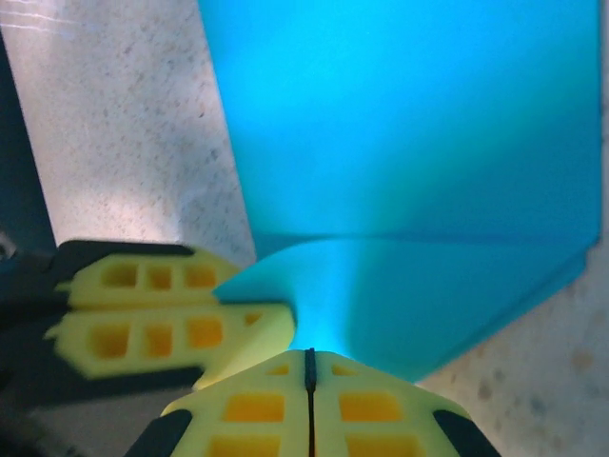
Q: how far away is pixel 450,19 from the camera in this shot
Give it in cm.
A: 6.6
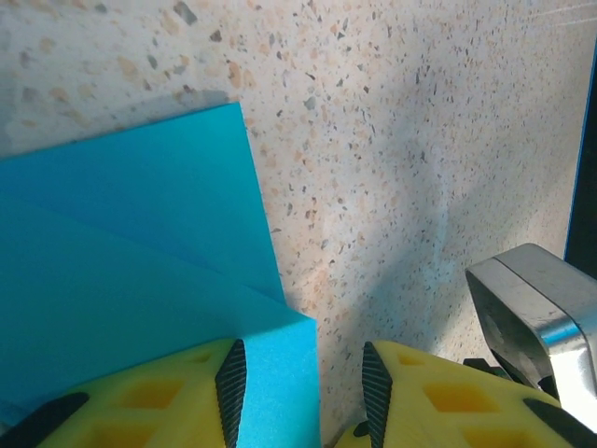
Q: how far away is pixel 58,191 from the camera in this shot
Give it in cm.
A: 6.0
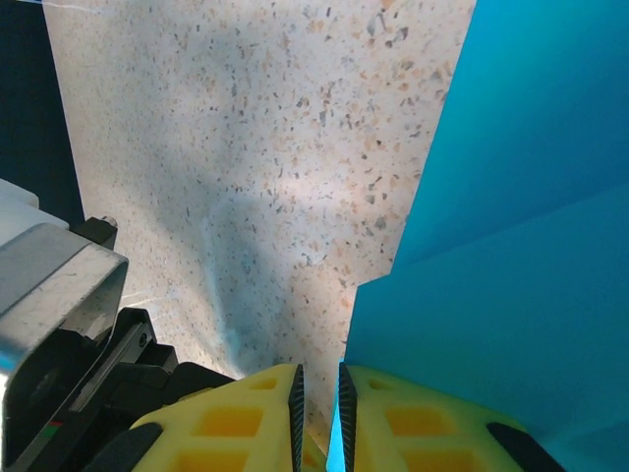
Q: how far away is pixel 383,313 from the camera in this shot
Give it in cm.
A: 8.4
